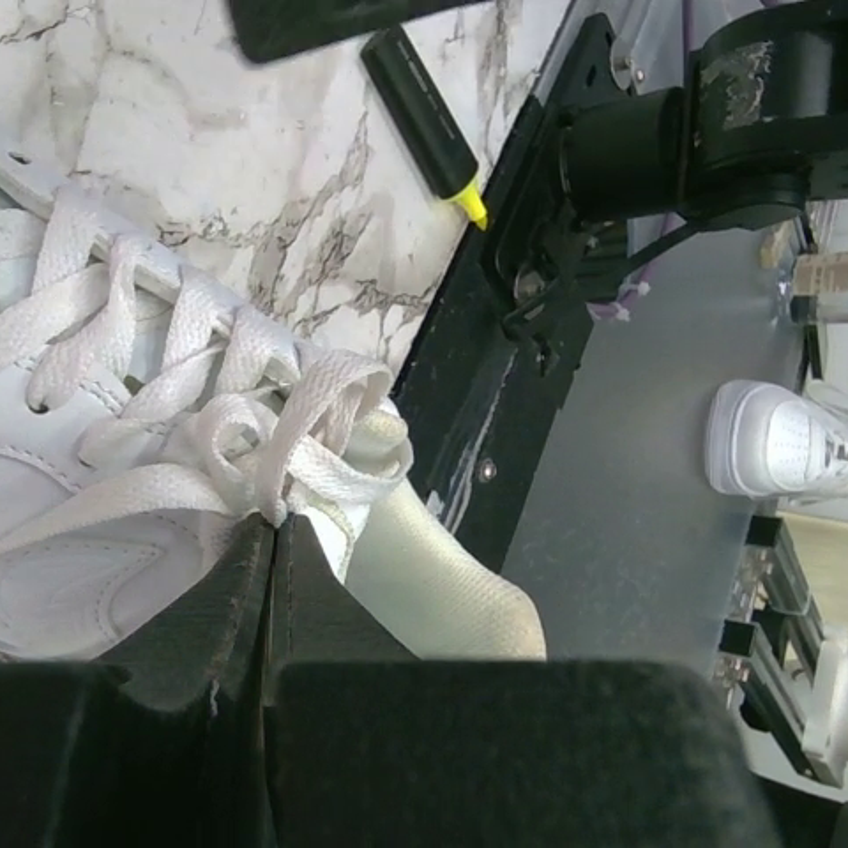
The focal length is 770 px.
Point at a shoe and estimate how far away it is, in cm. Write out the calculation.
Location: (795, 449)
Endpoints: (817, 499), (827, 405)
Span in the image = √((827 − 817)² + (499 − 405)²) = 95 px
Physical span ≈ 8.0 cm
Distance from the camera = focal length × physical span ÷ span in the image = 770 × 8.0 ÷ 95 = 64.8 cm
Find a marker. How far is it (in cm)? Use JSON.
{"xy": [389, 57], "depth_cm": 31.2}
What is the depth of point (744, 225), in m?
0.355
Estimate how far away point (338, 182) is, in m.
0.306
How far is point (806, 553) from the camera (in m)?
2.020
